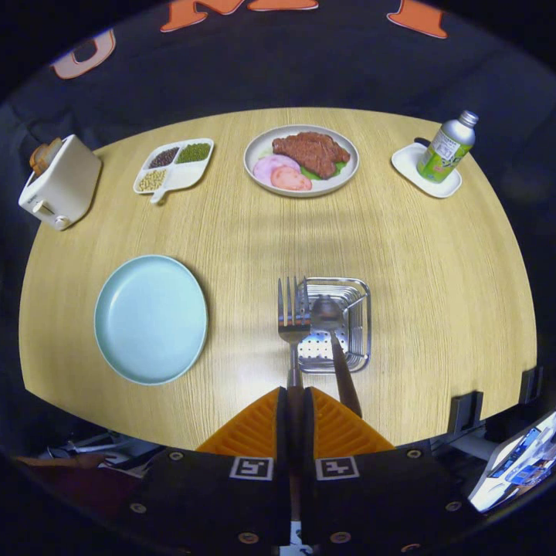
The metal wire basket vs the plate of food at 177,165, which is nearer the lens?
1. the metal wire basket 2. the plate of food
1. the metal wire basket
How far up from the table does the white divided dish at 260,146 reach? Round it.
3 cm.
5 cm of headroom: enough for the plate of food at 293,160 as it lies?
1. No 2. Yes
2. Yes
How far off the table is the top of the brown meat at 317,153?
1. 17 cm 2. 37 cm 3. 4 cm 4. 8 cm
3. 4 cm
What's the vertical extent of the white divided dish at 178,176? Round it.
2 cm.
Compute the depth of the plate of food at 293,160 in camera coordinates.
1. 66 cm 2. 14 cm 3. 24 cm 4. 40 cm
4. 40 cm
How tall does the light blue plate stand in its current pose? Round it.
2 cm.
